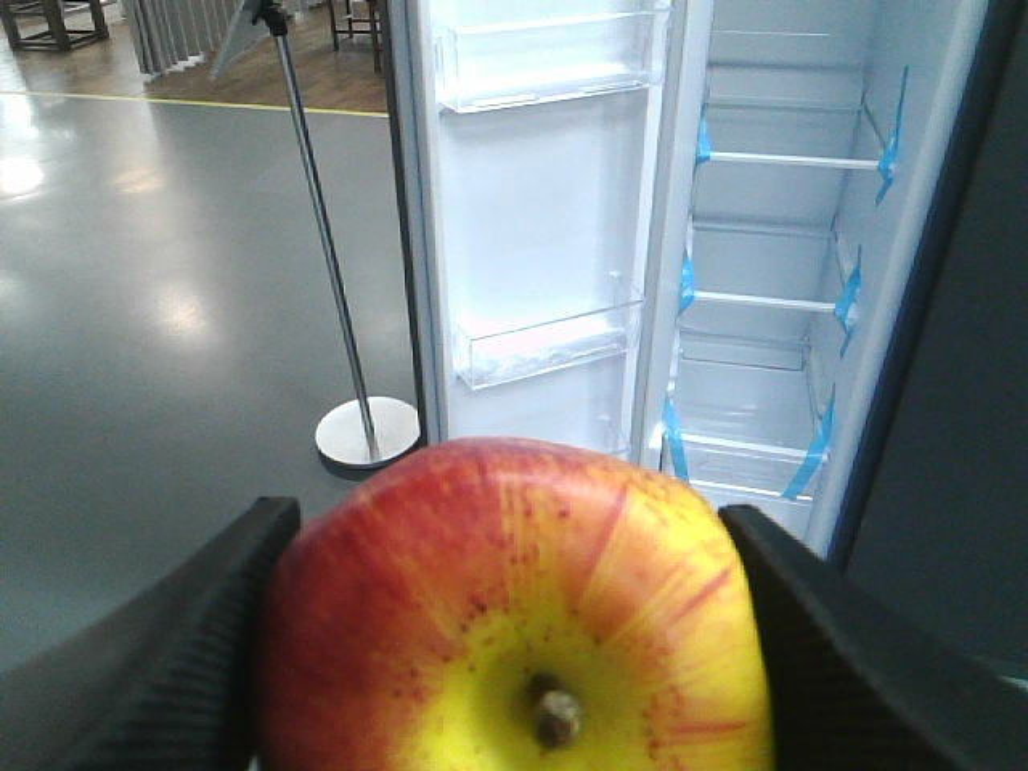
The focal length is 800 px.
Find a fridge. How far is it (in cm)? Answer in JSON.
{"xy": [669, 199], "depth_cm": 114.4}
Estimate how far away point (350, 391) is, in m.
2.286
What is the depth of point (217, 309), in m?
2.711
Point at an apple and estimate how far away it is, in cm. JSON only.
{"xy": [511, 603], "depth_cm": 9.1}
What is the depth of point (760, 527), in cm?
10.8
